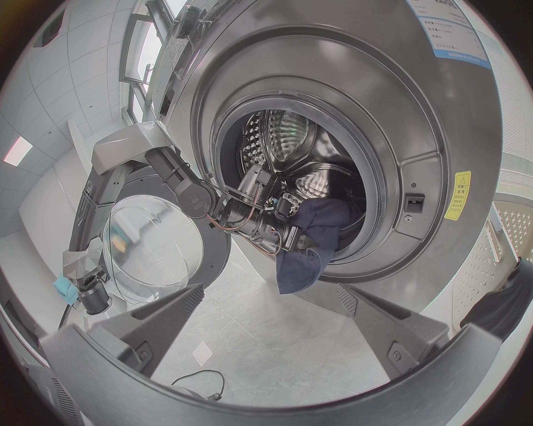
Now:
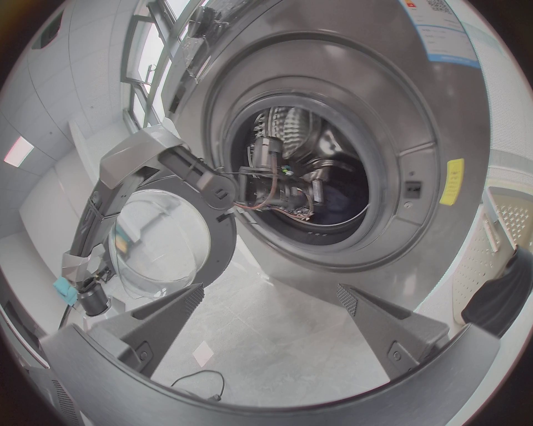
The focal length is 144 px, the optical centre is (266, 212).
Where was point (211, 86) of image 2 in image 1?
[198, 89]
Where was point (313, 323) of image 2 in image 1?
[309, 329]
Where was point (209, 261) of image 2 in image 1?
[203, 267]
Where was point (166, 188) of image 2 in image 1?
[157, 194]
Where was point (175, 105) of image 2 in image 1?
[165, 107]
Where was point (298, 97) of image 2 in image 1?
[287, 99]
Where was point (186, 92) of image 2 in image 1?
[176, 93]
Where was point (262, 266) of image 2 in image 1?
[258, 270]
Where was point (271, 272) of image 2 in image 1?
[267, 276]
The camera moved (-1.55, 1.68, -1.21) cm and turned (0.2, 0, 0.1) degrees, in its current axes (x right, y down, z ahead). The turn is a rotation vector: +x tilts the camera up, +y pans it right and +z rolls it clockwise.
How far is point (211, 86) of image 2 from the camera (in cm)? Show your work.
In image 1: (198, 89)
Lens distortion: too large to triangulate
Depth by eye ≈ 18.9 cm
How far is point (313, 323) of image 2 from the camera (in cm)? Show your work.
In image 1: (309, 329)
Lens distortion: too large to triangulate
Depth by eye ≈ 41.5 cm
